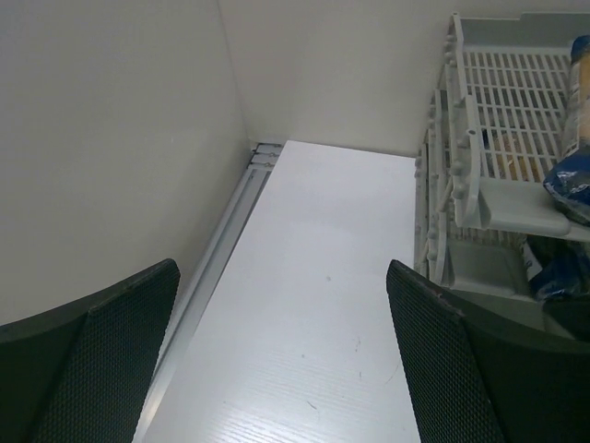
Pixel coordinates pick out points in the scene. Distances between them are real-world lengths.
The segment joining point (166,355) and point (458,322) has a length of forty-eight centimetres.
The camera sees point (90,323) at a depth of nine centimetres.
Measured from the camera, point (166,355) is forty-eight centimetres away.
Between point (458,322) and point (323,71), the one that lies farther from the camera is point (323,71).
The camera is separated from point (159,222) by forty-nine centimetres.
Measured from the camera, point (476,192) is twenty-eight centimetres away.
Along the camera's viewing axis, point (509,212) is twenty-nine centimetres out.
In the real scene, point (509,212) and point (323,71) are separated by forty centimetres, point to point.
